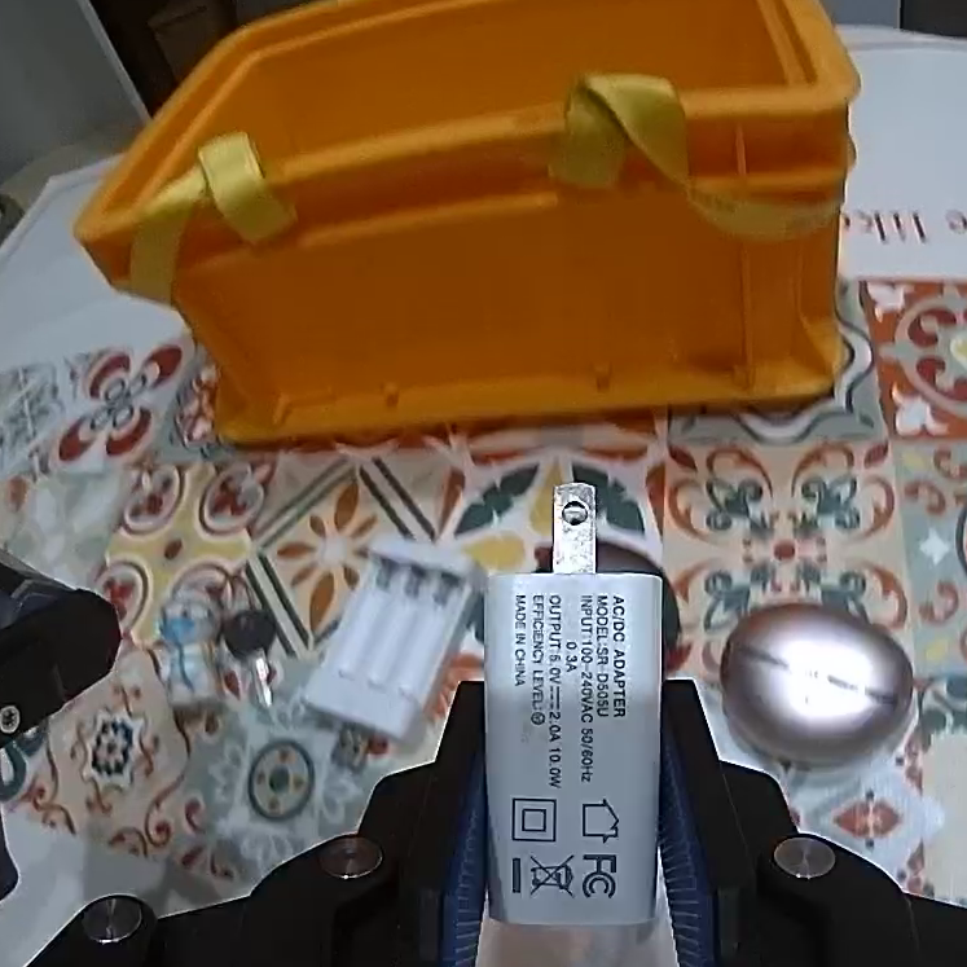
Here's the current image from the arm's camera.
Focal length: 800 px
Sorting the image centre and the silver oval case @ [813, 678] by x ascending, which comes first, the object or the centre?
The centre
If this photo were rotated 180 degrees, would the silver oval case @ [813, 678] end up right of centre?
No
